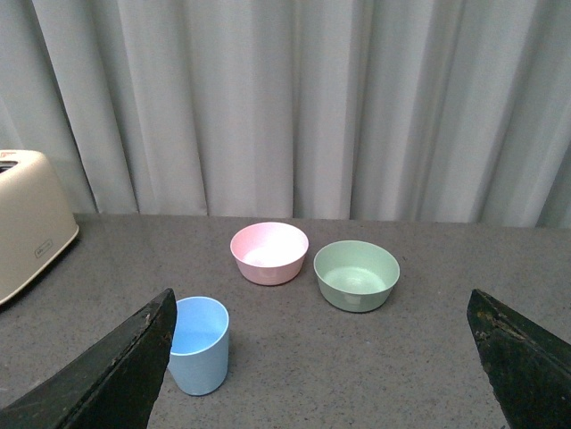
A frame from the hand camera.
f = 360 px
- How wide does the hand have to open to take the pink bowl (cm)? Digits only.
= 11.4
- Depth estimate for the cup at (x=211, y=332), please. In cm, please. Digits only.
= 41.1
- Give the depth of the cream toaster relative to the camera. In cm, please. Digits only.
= 54.1
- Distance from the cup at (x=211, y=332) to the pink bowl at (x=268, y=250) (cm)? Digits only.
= 21.5
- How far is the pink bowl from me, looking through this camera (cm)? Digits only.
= 60.2
